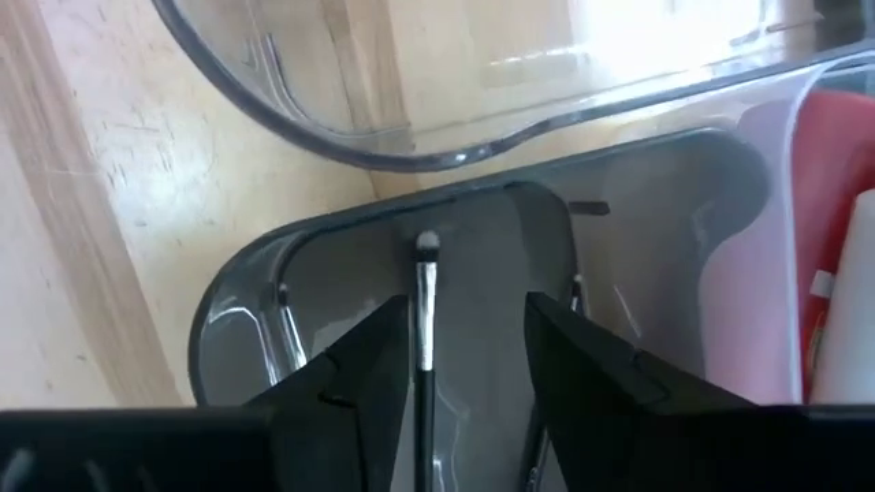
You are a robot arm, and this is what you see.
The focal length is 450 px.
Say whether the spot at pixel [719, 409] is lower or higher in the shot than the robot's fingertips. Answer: lower
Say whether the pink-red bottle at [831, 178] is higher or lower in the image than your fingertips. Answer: higher
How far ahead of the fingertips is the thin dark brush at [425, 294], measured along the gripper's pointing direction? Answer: approximately 2.4 in
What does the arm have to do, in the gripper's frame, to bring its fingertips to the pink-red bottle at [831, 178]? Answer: 5.2 in right / 0.9 in up / 2.4 in forward
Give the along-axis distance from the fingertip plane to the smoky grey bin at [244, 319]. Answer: approximately 1.6 in
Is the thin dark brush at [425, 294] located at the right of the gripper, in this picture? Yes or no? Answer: no
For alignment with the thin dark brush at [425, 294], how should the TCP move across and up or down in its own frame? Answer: 0.6 in left / 1.0 in down
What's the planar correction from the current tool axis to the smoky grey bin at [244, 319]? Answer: 3.1 in left / 1.0 in down
